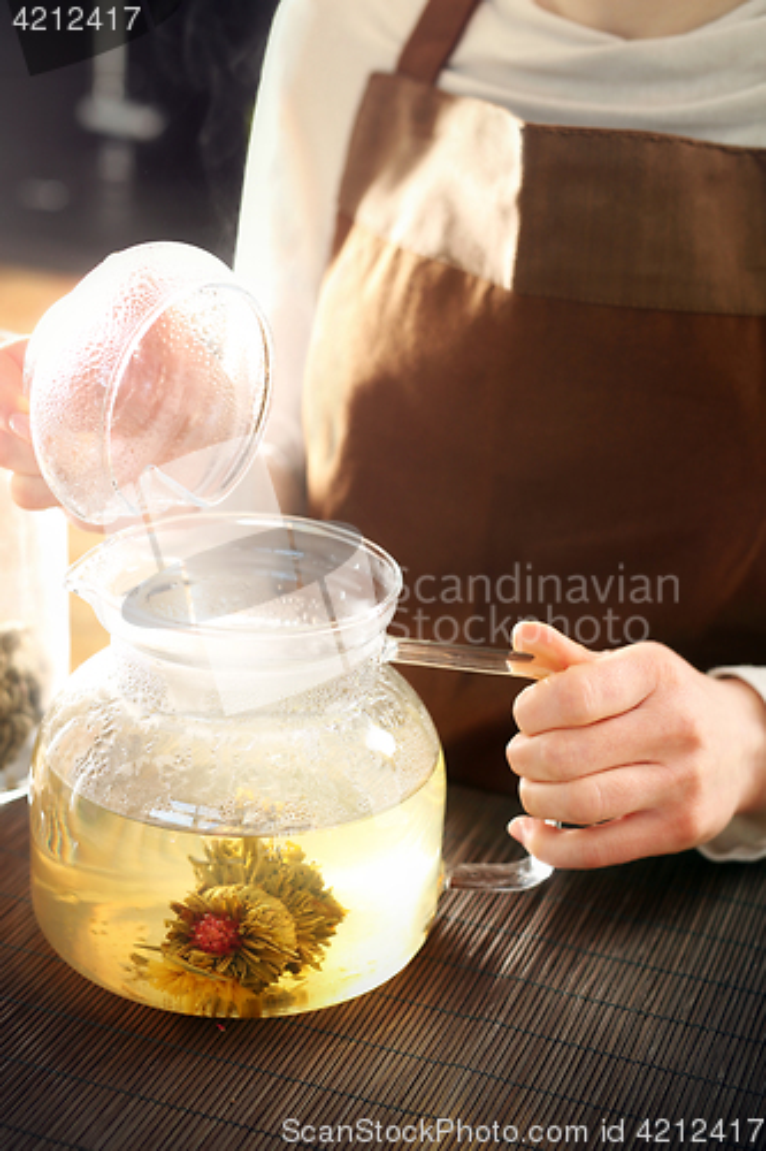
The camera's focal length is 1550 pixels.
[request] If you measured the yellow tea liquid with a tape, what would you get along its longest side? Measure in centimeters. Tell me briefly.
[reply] Approximately 13.6 centimetres.
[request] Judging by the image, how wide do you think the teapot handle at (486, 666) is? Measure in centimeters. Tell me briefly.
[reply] Looks like 6.0 centimetres.
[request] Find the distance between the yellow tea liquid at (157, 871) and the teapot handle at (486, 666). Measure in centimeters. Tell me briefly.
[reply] About 13.3 centimetres, straight-line.
